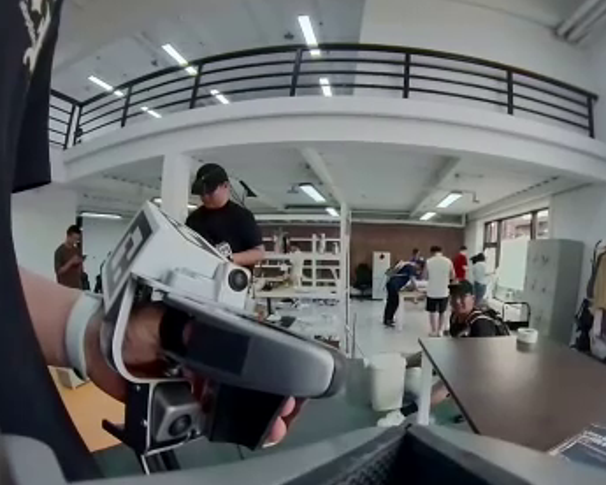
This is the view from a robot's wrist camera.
Q1. Could you work out the distance between the point at (369, 111) and the point at (202, 101) (feet)?
A1. About 7.3 feet.

Q2. Determine whether the point at (587, 139) or the point at (599, 369) is closer to the camera.
A2. The point at (599, 369).

Q3. i need the depth for the point at (369, 111)
(Unit: feet)
A3. About 8.6 feet.

